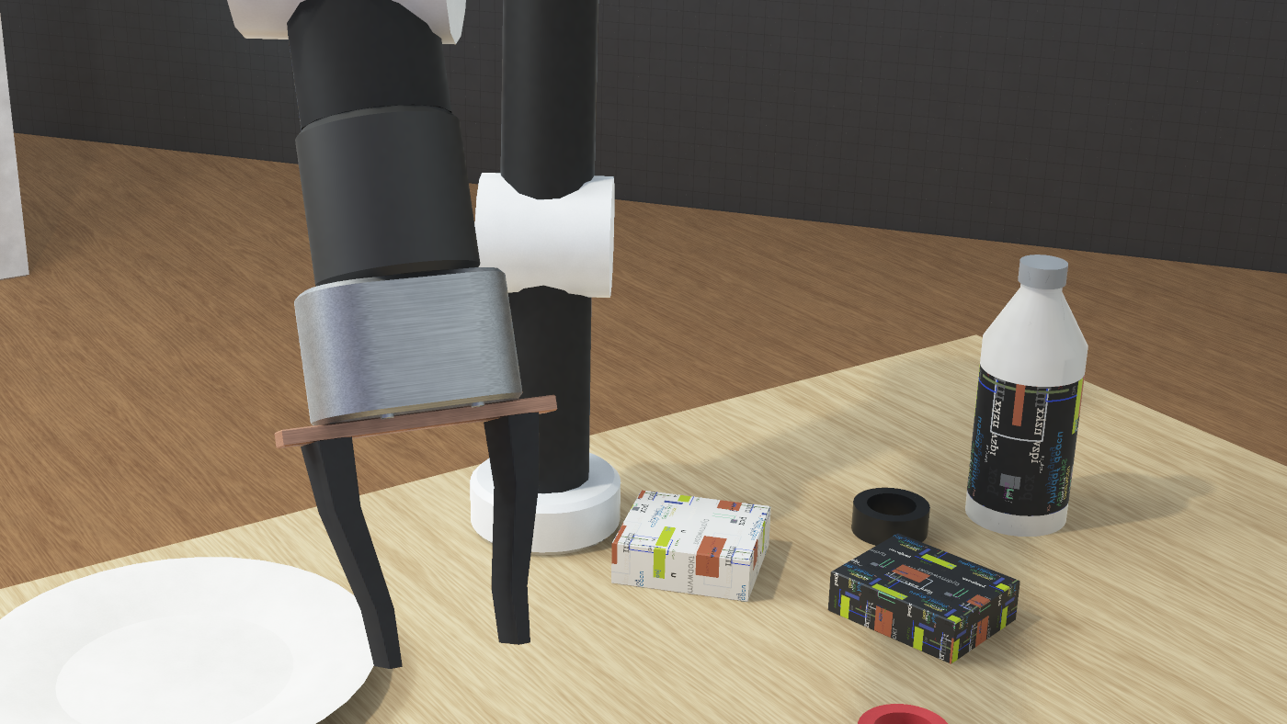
Does the spot at pixel x=17, y=288 appear deeper in the image than the box at pixel x=924, y=597?
=> yes
Does the spot at pixel x=190, y=395 appear deeper in the image than the bottle at pixel x=1028, y=407?
=> yes
Does the spot at pixel x=219, y=30 appear deeper in the image than the spot at pixel x=519, y=285?
=> yes
Does the spot at pixel x=1193, y=287 appear deeper in the image than the spot at pixel x=201, y=711?
=> yes
The spot at pixel x=242, y=689 is how far from the camera? Round it. Tell me briefly.
=> About 95 cm.
Let me check the distance from the bottle at pixel x=1028, y=407 to the box at pixel x=924, y=597. Round it. Answer in a sentence.
=> The distance is about 17 cm.
